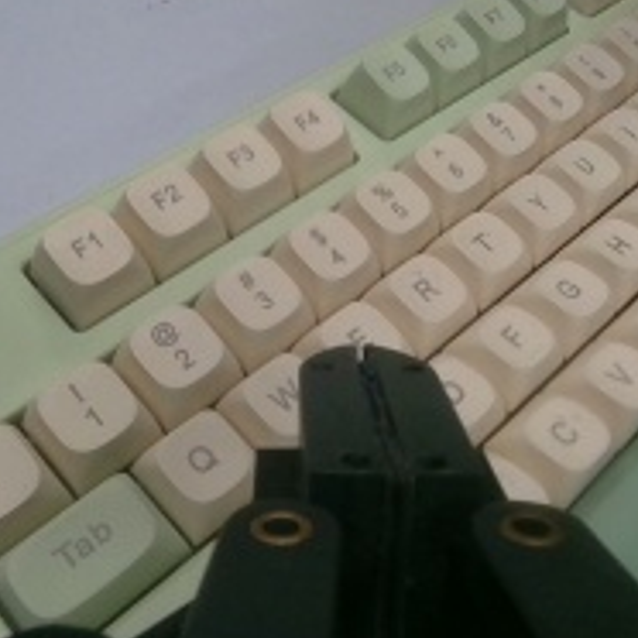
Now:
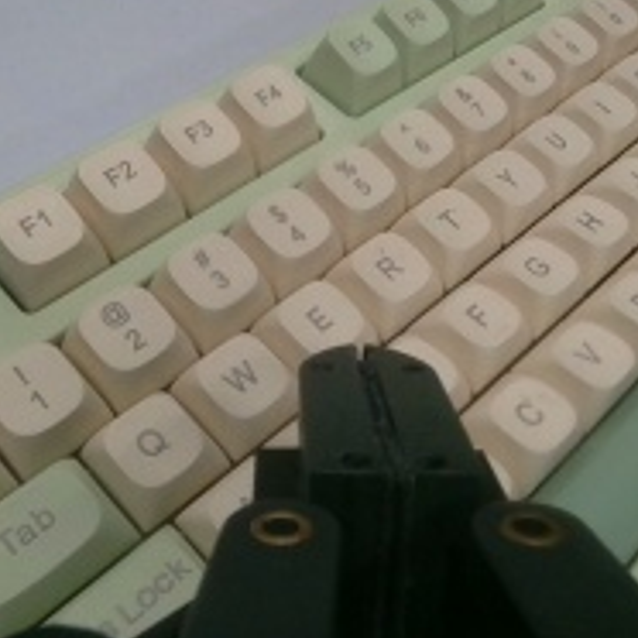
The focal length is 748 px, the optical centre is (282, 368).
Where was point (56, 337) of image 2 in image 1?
[106, 355]
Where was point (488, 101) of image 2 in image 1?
[518, 125]
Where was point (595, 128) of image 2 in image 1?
[621, 153]
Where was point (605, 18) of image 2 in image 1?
[630, 45]
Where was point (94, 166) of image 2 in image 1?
[141, 188]
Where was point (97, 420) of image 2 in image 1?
[149, 436]
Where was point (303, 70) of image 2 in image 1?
[338, 94]
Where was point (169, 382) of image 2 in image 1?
[216, 400]
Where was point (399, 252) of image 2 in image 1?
[435, 273]
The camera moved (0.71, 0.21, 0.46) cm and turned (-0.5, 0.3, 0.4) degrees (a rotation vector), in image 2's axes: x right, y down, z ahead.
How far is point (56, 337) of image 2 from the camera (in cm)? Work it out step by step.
Match in image 1: (106, 355)
Lens distortion: small
With the camera's turn undone = (106, 355) rotated by (0.5, -0.3, -0.4) degrees = (102, 350)
Parallax in x = 102 - 56 = 46 px
Pixels from centre = 102 - 282 = -180 px
Depth = (focal length × move right - pixels from centre × move ahead) / parallax = (748 × 0.71 - (-180) × 0.46) / 46 = (531.08 - (-82.8)) / 46 = 613.88 / 46 = 13.3 cm
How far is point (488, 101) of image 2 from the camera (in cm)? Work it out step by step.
Match in image 1: (518, 125)
Lens distortion: small
With the camera's turn undone = (518, 125) rotated by (0.5, -0.3, -0.4) degrees = (513, 117)
Parallax in x = 513 - 488 = 25 px
Pixels from centre = 513 - 282 = 231 px
Depth = (focal length × move right - pixels from centre × move ahead) / parallax = (748 × 0.71 - 231 × 0.46) / 25 = (531.08 - 106.26) / 25 = 424.82 / 25 = 17.0 cm
